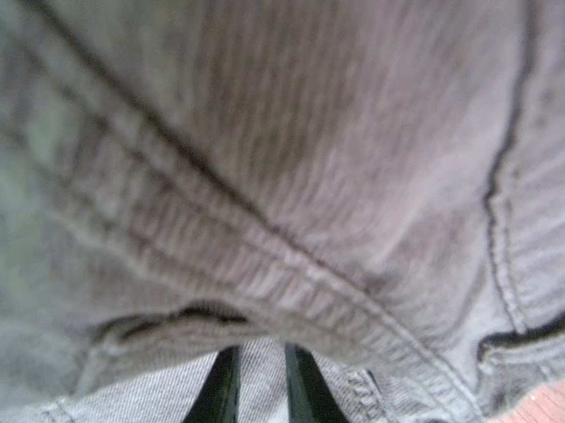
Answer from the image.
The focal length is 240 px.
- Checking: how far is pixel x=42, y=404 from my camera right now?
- 3.7 inches
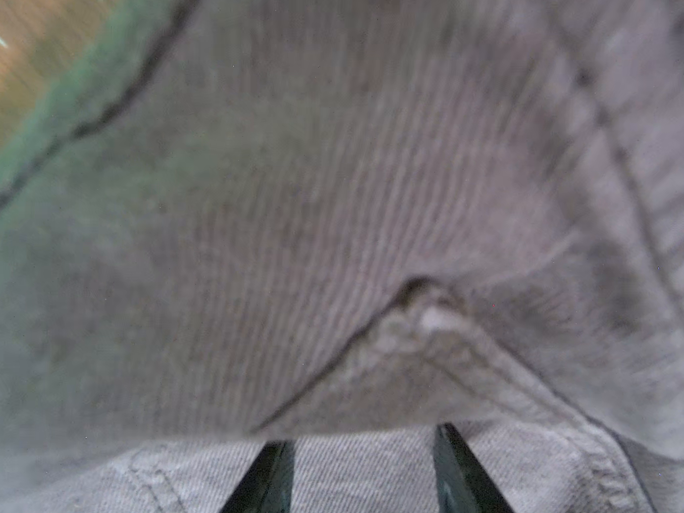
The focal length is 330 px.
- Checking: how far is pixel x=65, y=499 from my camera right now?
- 4.5 inches
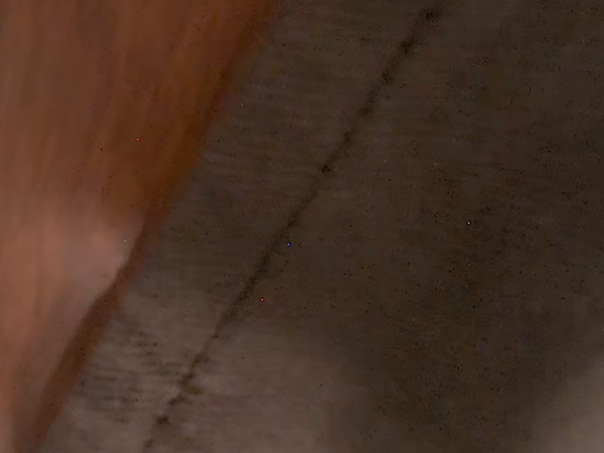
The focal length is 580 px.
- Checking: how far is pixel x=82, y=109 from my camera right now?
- 2.5 inches
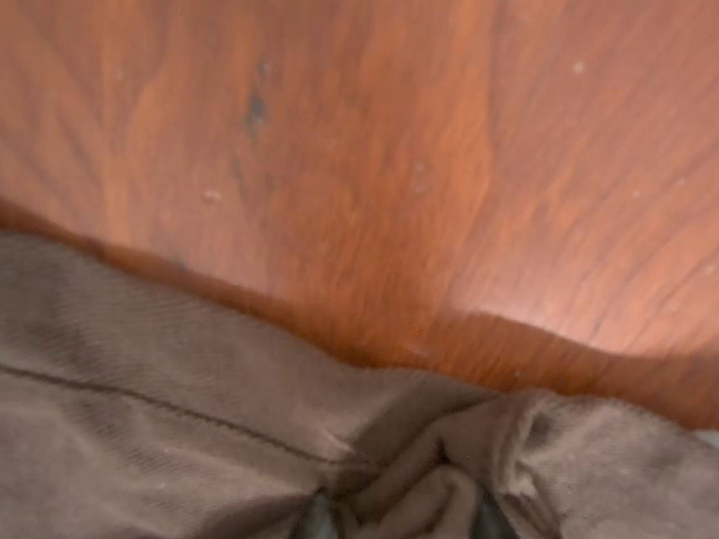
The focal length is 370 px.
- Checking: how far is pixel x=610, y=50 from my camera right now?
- 2.2 inches
